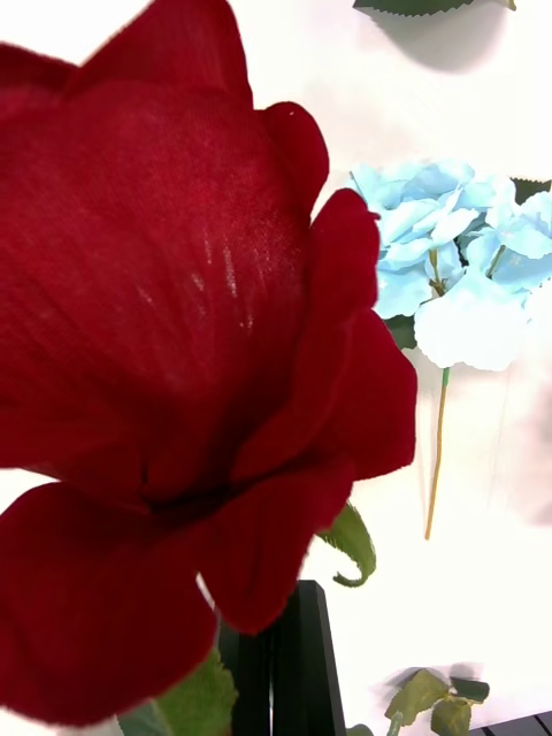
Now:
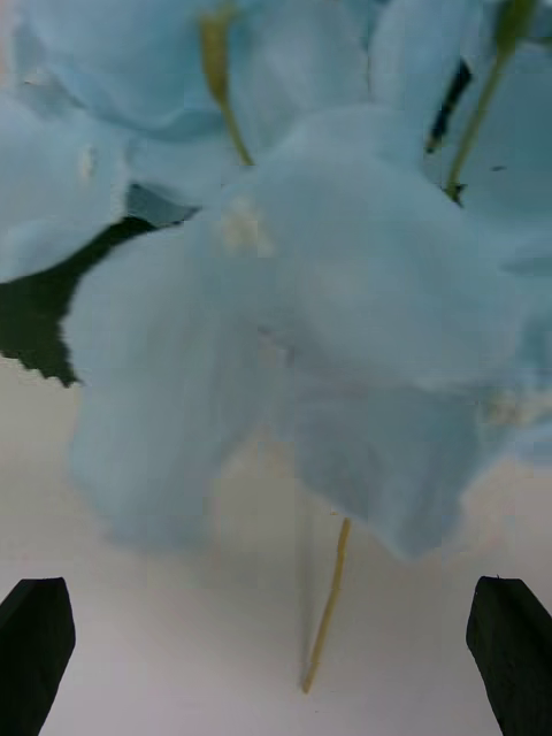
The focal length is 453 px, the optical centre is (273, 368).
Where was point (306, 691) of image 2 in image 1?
[427, 539]
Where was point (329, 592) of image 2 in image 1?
[431, 472]
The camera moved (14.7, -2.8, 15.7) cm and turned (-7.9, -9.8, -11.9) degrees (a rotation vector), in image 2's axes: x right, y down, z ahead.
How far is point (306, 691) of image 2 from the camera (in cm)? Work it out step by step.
Same point in image 1: (427, 539)
Lens distortion: too large to triangulate
Depth: about 20.8 cm
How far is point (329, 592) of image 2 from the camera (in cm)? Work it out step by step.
Same point in image 1: (431, 472)
Lens distortion: small
Corrected for the turn = (431, 472) rotated by (7.9, 9.8, 11.9) degrees = (498, 453)
Parallax in x = 498 - 329 = 169 px
Pixels from centre = 498 - 273 = 225 px
Depth = (focal length * move right - pixels from centre * move ahead) / parallax = (453 * 14.7 - 225 * 15.7) / 169 = (6659.1 - 3532.5) / 169 = 3126.6 / 169 = 18.5 cm
